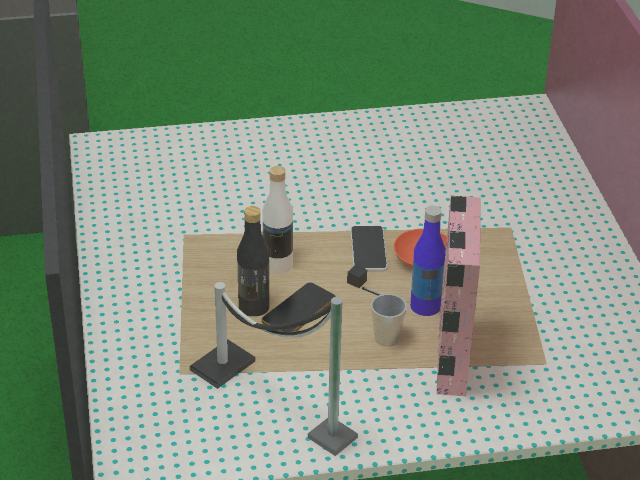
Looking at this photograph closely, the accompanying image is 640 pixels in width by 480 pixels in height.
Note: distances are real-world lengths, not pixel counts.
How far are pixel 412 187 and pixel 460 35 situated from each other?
196.7 centimetres

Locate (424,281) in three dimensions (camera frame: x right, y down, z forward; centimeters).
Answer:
(19.7, 7.8, 270.7)

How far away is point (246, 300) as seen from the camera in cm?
272.8

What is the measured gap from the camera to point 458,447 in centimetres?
249.1

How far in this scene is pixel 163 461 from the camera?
2455 millimetres

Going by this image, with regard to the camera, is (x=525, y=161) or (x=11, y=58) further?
(x=11, y=58)

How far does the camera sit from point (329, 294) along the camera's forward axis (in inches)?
109.91

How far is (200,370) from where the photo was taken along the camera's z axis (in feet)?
8.56

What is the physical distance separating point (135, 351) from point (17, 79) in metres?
1.31

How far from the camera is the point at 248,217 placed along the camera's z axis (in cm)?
262.3

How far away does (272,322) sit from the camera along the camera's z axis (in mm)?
2725

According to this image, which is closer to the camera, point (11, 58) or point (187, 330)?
point (187, 330)

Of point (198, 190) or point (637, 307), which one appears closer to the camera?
point (637, 307)

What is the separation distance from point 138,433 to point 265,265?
15.85 inches

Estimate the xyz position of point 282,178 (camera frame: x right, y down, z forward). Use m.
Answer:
(-0.071, -0.117, 2.729)

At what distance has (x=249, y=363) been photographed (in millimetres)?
2636

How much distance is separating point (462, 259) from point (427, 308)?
35.2cm
